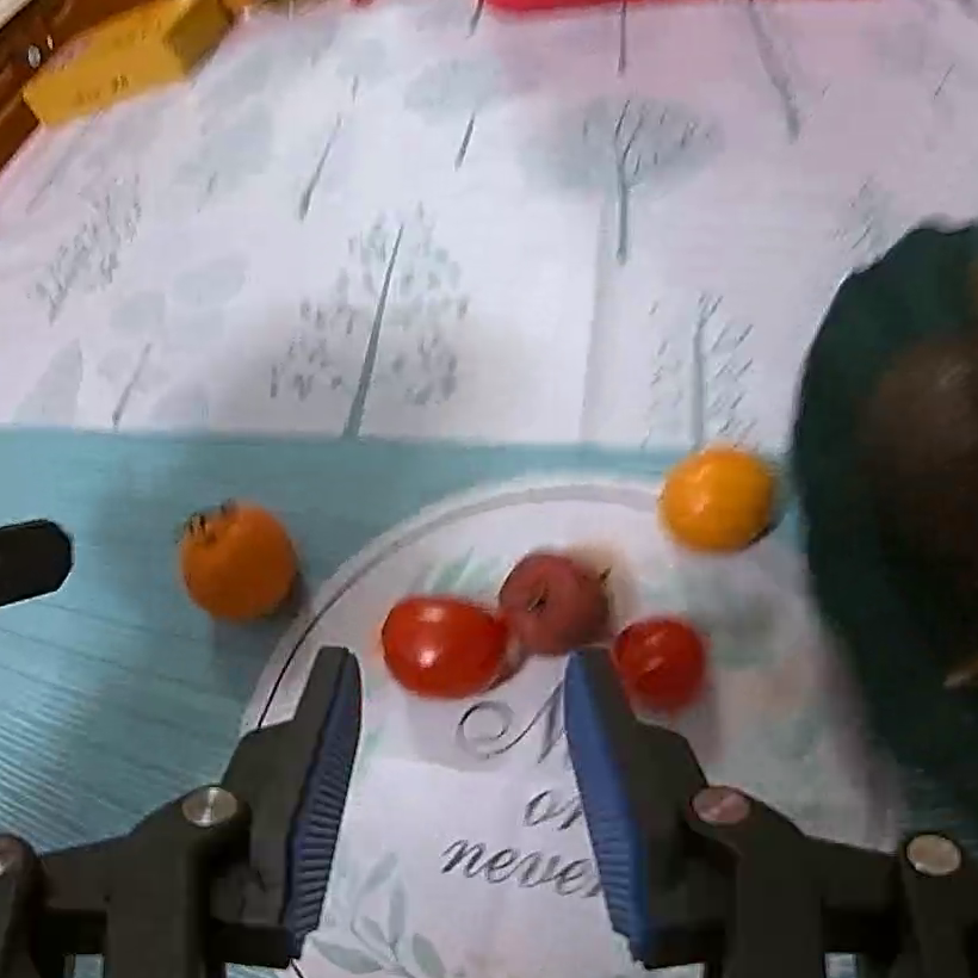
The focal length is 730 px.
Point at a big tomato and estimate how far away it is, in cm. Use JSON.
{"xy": [441, 643], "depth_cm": 19.7}
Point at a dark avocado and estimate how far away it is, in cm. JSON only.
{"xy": [965, 478], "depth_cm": 15.3}
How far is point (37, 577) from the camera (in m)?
0.156
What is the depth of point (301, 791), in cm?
8.2
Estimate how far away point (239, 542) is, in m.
0.225
